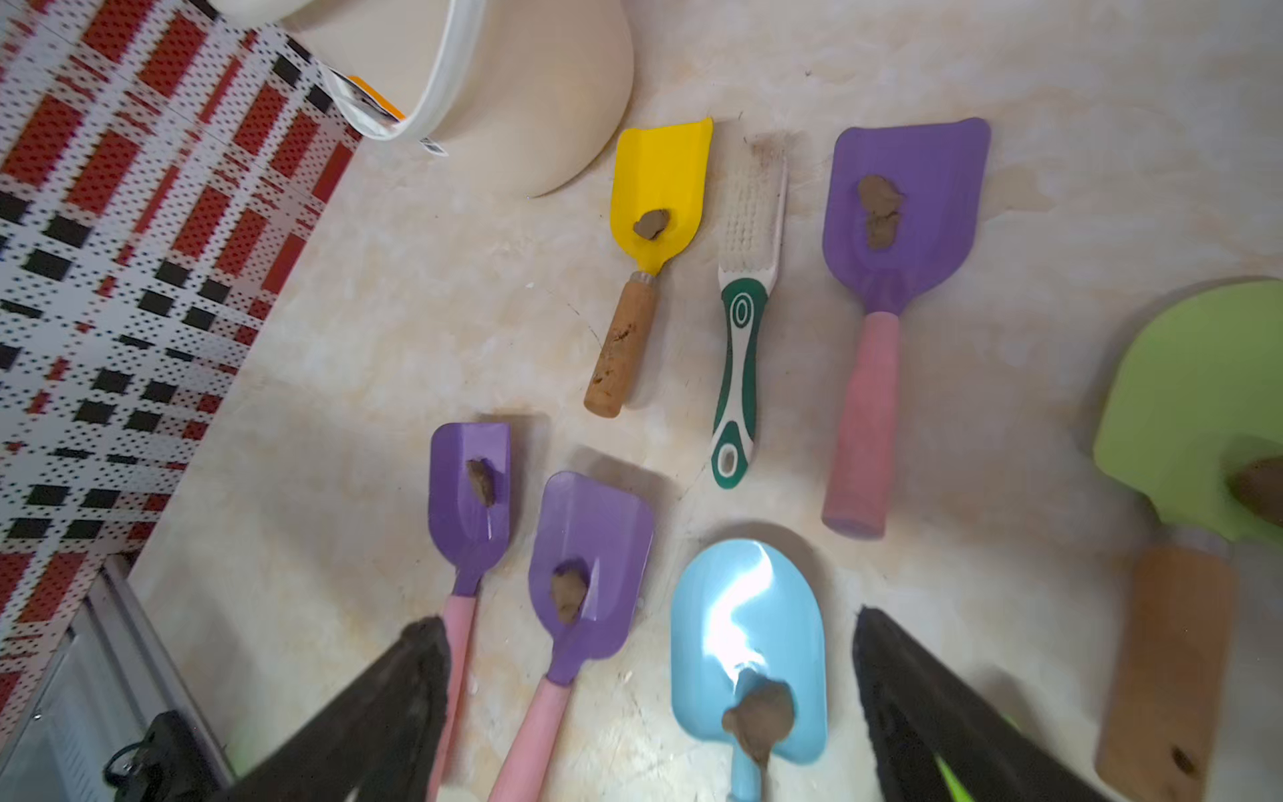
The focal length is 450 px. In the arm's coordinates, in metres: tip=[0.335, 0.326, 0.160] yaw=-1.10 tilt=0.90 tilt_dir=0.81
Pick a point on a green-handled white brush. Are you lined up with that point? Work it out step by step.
Green-handled white brush: at (759, 165)
Going straight down, the gripper lands at: (758, 614)
Offset right in the picture ≈ 0.021 m
Offset up in the picture ≈ 0.246 m
Picture right, in the arm's axes = (cos(yaw), sin(yaw)) = (cos(-1.10), sin(-1.10)) = (0.454, -0.891)
Picture up, in the arm's axes = (-sin(yaw), cos(yaw)) = (0.891, 0.454)
Move = offset right × picture right + offset up × picture up = 0.021 × (0.454, -0.891) + 0.246 × (0.891, 0.454) = (0.229, 0.093) m
New position = tip + move = (0.335, 0.326) + (0.229, 0.093) = (0.564, 0.419) m
Distance to move = √(0.229² + 0.093²) = 0.247 m
Lined up (within 0.02 m)? 0.247 ≥ 0.02, so no
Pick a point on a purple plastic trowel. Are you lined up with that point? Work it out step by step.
Purple plastic trowel: at (929, 160)
Going straight down, the gripper lands at: (758, 614)
Offset right in the picture ≈ 0.106 m
Offset up in the picture ≈ 0.204 m
Picture right, in the arm's axes = (cos(yaw), sin(yaw)) = (cos(-1.10), sin(-1.10)) = (0.454, -0.891)
Picture up, in the arm's axes = (-sin(yaw), cos(yaw)) = (0.891, 0.454)
Move = offset right × picture right + offset up × picture up = 0.106 × (0.454, -0.891) + 0.204 × (0.891, 0.454) = (0.230, -0.002) m
New position = tip + move = (0.335, 0.326) + (0.230, -0.002) = (0.565, 0.324) m
Distance to move = √(0.230² + (-0.002)²) = 0.230 m
Lined up (within 0.02 m)? 0.230 ≥ 0.02, so no
